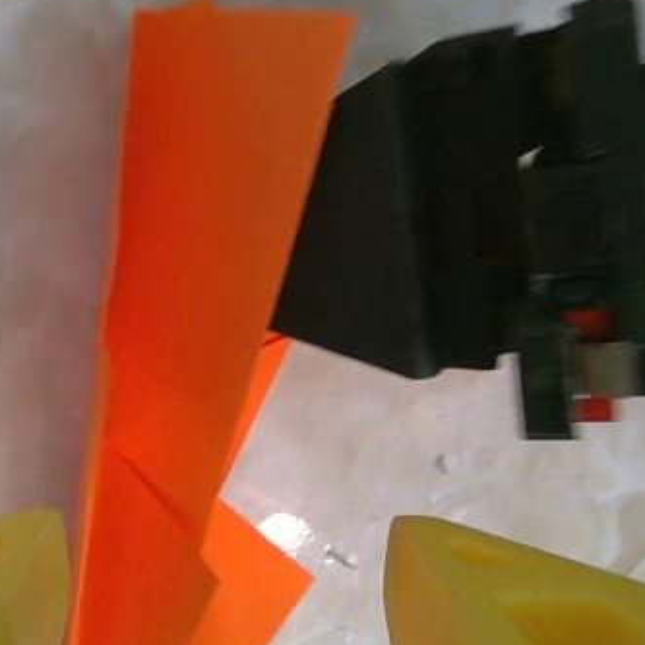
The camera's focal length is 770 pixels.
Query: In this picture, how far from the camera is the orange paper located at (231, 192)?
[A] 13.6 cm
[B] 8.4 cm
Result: [A]
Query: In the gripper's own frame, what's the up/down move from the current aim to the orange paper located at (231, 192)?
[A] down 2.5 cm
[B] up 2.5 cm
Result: [B]
